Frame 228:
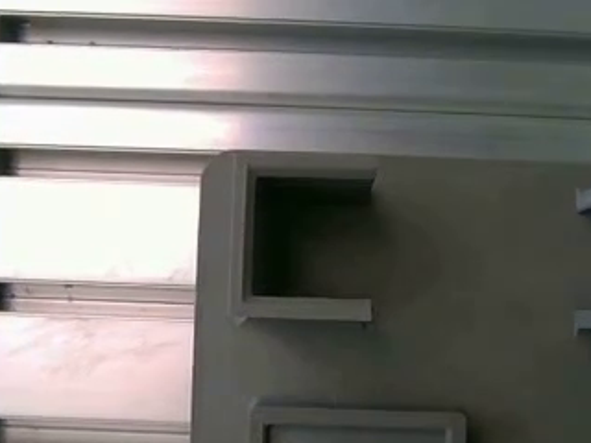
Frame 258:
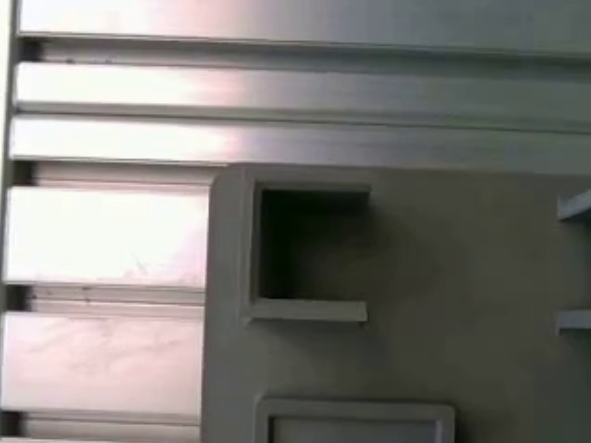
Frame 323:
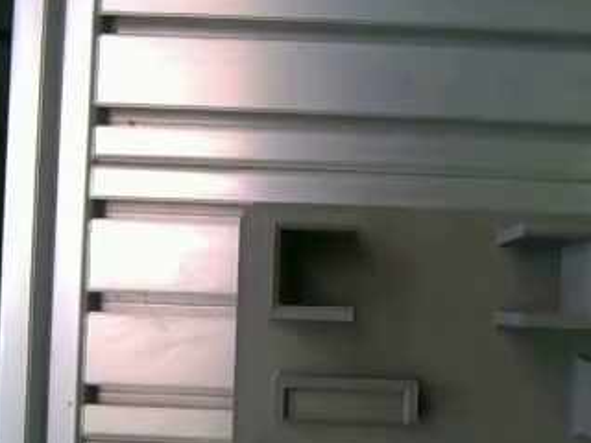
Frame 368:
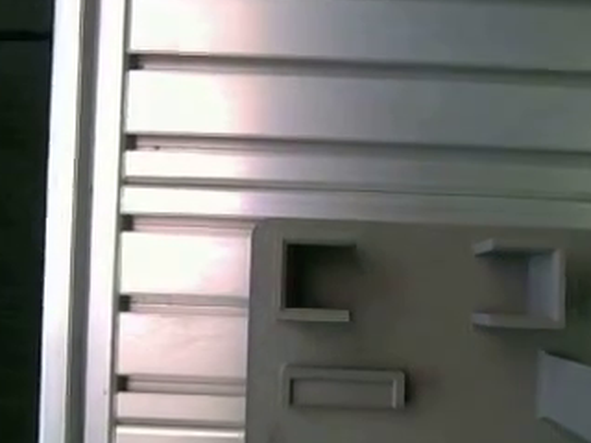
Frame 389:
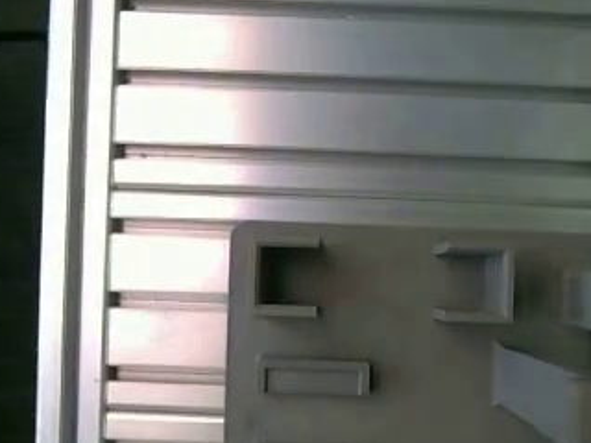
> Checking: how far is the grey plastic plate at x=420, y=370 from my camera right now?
Approximately 38 cm
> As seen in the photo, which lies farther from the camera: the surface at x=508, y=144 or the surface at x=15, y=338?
The surface at x=15, y=338
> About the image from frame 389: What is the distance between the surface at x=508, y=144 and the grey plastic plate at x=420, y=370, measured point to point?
Approximately 13 cm
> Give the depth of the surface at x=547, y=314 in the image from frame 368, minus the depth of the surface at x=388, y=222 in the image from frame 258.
9 cm
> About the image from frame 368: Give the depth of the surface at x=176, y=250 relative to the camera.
Approximately 37 cm
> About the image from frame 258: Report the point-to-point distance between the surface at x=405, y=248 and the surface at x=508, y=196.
Approximately 4 cm
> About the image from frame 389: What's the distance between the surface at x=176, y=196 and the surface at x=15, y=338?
Approximately 95 cm
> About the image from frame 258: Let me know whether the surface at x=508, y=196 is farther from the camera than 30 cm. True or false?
False
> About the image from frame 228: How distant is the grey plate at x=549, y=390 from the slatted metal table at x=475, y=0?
Approximately 12 cm
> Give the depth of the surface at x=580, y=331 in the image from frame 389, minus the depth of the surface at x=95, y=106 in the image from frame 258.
14 cm
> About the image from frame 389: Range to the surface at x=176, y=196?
Approximately 40 cm
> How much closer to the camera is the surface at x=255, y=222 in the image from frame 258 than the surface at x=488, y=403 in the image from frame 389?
19 cm
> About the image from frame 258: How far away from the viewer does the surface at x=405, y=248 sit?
Approximately 22 cm
